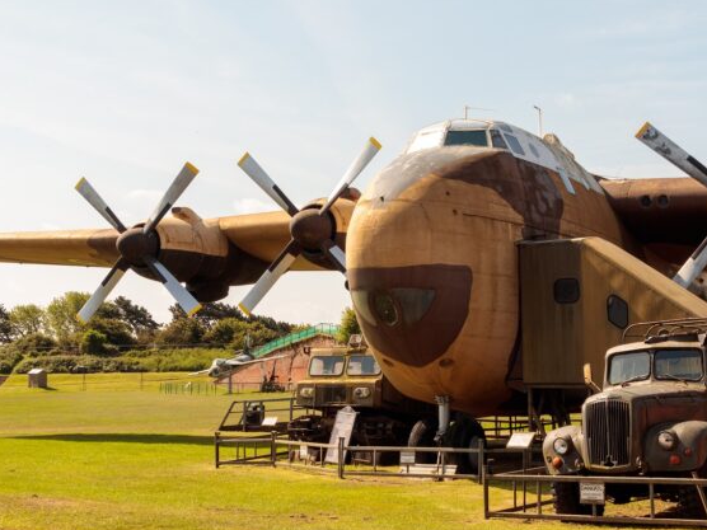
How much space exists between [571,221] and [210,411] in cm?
2803

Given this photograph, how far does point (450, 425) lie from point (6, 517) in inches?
350

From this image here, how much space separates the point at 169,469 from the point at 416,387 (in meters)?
5.21

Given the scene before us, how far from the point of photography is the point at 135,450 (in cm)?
2497

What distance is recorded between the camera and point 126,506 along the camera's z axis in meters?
14.1

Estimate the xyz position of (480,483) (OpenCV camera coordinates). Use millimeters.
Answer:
(2264, 3909, 17711)

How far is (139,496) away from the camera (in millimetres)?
15582

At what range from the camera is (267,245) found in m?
31.2

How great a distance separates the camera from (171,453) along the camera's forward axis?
24.4 metres

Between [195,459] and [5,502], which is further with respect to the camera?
[195,459]

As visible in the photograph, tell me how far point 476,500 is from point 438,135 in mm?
7813

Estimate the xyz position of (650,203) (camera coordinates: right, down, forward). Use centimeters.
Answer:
(727, -149, 2399)

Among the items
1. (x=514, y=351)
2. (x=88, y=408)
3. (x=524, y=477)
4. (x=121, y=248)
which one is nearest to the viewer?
(x=524, y=477)

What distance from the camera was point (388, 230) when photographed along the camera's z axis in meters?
18.3

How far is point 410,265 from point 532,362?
320cm

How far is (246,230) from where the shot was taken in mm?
30879

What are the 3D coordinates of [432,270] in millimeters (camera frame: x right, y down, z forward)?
(1452, 93, 18099)

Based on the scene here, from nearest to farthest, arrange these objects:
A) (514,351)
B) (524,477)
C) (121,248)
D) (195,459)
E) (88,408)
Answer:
(524,477), (514,351), (195,459), (121,248), (88,408)

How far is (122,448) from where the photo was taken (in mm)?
25711

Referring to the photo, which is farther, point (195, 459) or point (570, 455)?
point (195, 459)

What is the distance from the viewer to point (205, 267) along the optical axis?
31.2 metres

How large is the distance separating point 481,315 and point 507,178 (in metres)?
2.92

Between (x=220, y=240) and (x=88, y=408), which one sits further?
(x=88, y=408)
